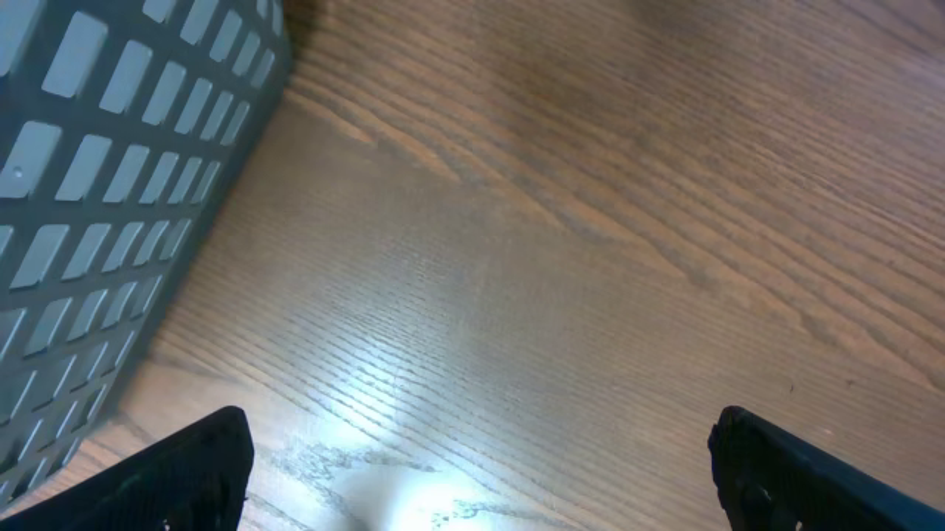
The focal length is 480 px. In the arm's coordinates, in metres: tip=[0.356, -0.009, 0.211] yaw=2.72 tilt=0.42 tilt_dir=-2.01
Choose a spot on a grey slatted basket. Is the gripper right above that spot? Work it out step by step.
Grey slatted basket: at (142, 80)
Going straight down, the gripper lands at: (470, 307)
Offset right in the image ~ -0.123 m
Offset up in the image ~ 0.098 m
Image right, in the arm's axes = (cos(yaw), sin(yaw)) = (cos(2.72), sin(2.72)) = (-0.912, 0.409)
Image up, in the arm's axes = (-sin(yaw), cos(yaw)) = (-0.409, -0.912)
Move = offset right * image right + offset up * image up = -0.123 * (-0.912, 0.409) + 0.098 * (-0.409, -0.912) = (0.072, -0.140) m
Goal = tip + move = (0.356, -0.009) + (0.072, -0.140) = (0.428, -0.149) m
Distance to move = sqrt(0.072**2 + (-0.140)**2) = 0.157 m
Lined up (within 0.02 m)? 0.157 >= 0.02, so no
